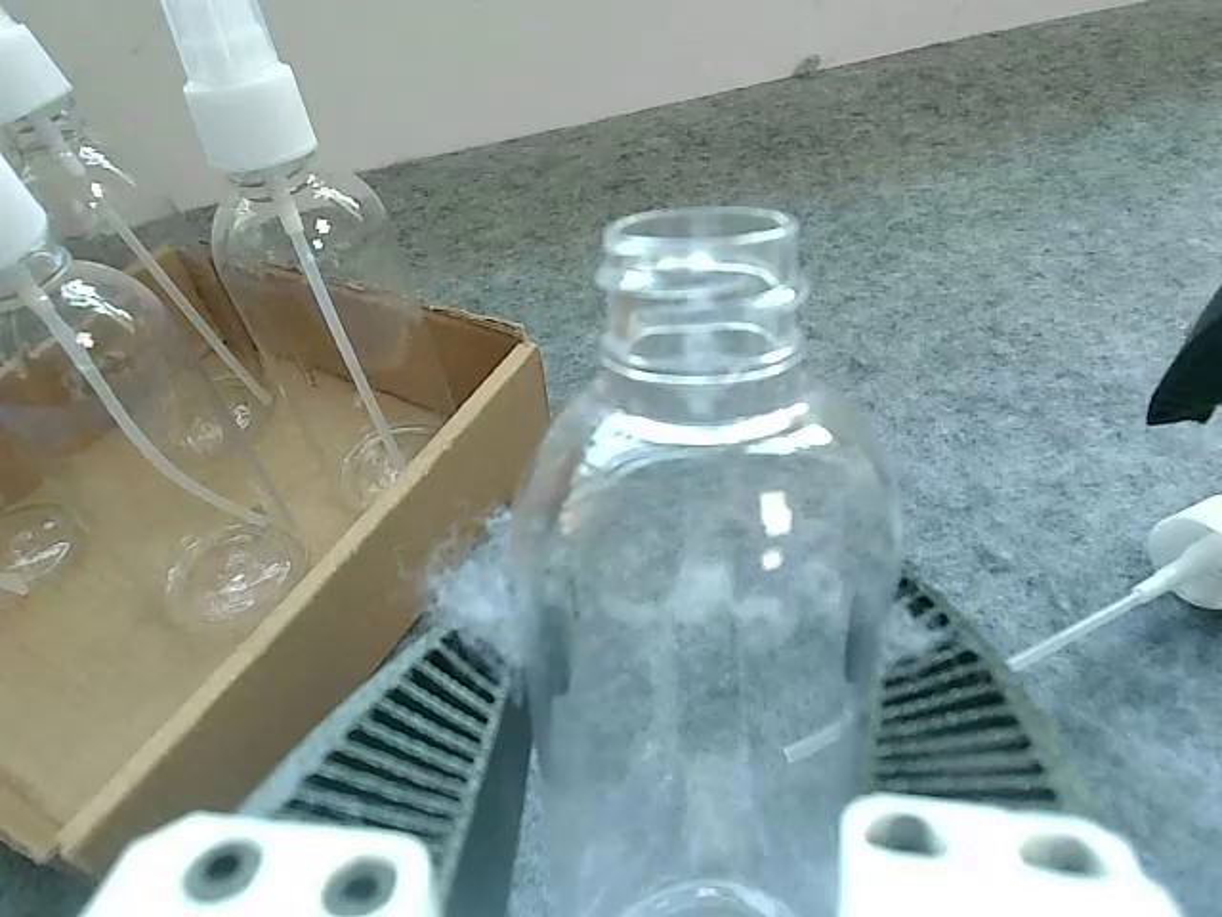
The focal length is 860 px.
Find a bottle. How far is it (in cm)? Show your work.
Location: (308, 256)
Edges: (222, 274), (376, 198)
Span in the image = √((376 - 222)² + (274 - 198)²) = 172 px
Actual span ≈ 3.9 cm
Depth = focal length × actual span / span in the image = 860 × 3.9 / 172 = 19.5 cm
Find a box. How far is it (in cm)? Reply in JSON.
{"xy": [86, 763], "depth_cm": 20.3}
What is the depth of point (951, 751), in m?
0.092
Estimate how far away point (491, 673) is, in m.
0.112
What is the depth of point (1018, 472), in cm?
23.6
